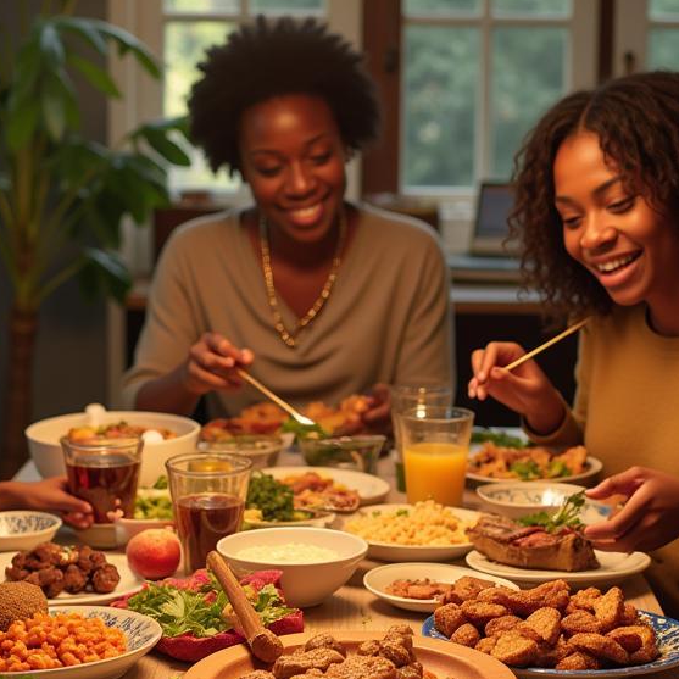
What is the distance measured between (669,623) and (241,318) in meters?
1.97

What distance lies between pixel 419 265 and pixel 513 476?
1134 millimetres

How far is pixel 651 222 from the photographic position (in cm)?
254

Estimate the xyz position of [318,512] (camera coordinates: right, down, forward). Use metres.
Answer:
(-0.03, 0.28, 2.36)

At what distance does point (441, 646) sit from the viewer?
166 centimetres

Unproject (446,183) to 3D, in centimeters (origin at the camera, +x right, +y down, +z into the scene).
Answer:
(42, -60, 579)

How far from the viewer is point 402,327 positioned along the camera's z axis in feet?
12.0

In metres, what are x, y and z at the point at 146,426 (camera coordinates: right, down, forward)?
(-0.36, 0.16, 2.76)

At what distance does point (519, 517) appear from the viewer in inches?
93.0

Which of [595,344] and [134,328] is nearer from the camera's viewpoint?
[595,344]

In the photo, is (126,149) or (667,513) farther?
(126,149)

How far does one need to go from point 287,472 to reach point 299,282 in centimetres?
110

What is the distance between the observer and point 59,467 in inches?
101

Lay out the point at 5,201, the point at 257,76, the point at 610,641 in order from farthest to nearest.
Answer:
the point at 5,201 > the point at 257,76 > the point at 610,641

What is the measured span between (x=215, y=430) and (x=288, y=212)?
0.82m

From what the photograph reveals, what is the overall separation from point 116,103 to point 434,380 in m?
2.50

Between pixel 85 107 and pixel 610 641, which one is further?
pixel 85 107

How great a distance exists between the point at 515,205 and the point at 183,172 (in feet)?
10.1

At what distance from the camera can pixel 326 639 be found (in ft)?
5.31

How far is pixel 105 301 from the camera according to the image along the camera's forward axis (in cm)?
554

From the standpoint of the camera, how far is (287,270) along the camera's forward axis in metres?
3.67

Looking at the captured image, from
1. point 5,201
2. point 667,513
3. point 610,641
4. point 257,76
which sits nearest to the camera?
point 610,641

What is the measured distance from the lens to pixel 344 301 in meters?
3.60
